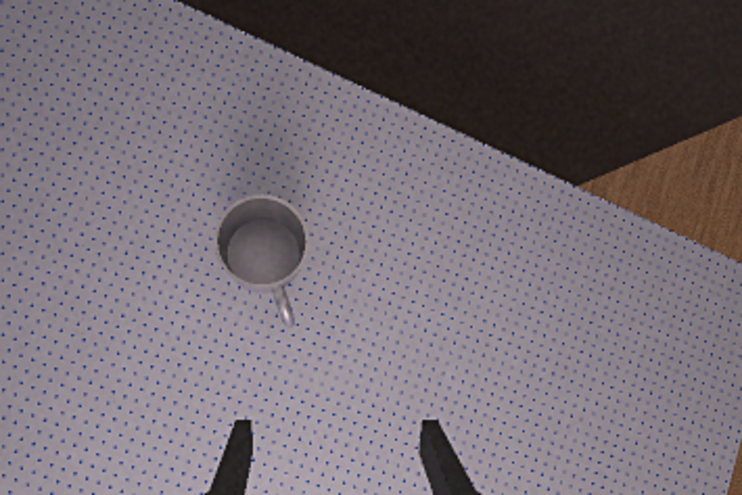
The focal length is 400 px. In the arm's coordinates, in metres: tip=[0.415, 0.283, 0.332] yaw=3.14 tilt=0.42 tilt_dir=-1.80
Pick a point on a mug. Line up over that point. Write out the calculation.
Mug: at (262, 247)
Where the gripper would land: (297, 365)
Offset right in the image ≈ -0.036 m
Offset up in the image ≈ 0.115 m
Image right, in the arm's axes = (cos(yaw), sin(yaw)) = (cos(3.14), sin(3.14)) = (-1.000, 0.002)
Image up, in the arm's axes = (-sin(yaw), cos(yaw)) = (-0.002, -1.000)
Move = offset right * image right + offset up * image up = -0.036 * (-1.000, 0.002) + 0.115 * (-0.002, -1.000) = (0.036, -0.115) m
Goal = tip + move = (0.415, 0.283) + (0.036, -0.115) = (0.451, 0.168) m
Distance to move = sqrt(0.036^2 + (-0.115)^2) = 0.121 m
Lined up already (within 0.02 m)? 0.121 >= 0.02, so no
